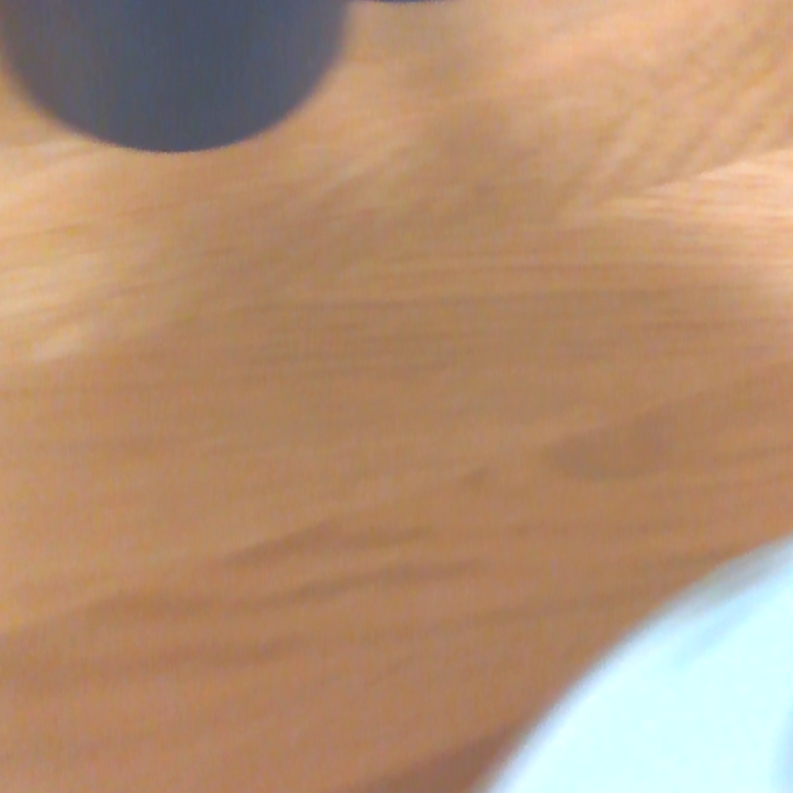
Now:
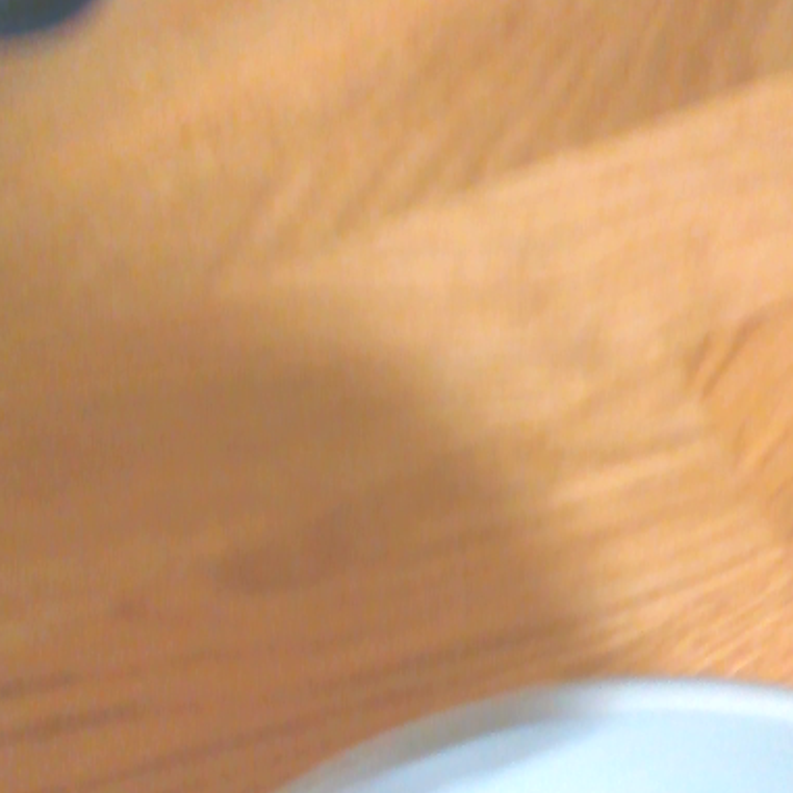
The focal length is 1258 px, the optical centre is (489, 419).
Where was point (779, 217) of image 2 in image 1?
out of view
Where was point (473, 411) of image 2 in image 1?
[784, 335]
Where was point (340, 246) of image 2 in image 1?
[672, 184]
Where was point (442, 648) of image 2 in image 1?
[749, 536]
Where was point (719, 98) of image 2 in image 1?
out of view
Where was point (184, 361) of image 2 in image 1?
[536, 271]
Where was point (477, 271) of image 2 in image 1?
[792, 214]
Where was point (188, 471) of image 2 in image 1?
[536, 363]
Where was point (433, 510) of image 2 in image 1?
[745, 417]
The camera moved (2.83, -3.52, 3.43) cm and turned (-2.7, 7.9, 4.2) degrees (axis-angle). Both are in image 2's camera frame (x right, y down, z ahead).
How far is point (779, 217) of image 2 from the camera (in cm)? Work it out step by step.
In image 1: out of view, so can't triangulate
Depth ~ 29.4 cm
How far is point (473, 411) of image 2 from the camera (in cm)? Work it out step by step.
In image 1: (784, 335)
Lens distortion: small
With the camera's turn undone = (784, 335) rotated by (2.7, -7.9, -4.2) degrees = (598, 263)
Parallax in y = 263 - 411 = -148 px
Pixels from centre = 263 - 419 = -156 px
Depth = (focal length * move down - pixels from centre * move ahead) / parallax = (1258 * (-3.52) - (-156) * 3.43) / (-148) = (-4428.16 - (-535.08)) / (-148) = -3893.08 / (-148) = 26.3 cm
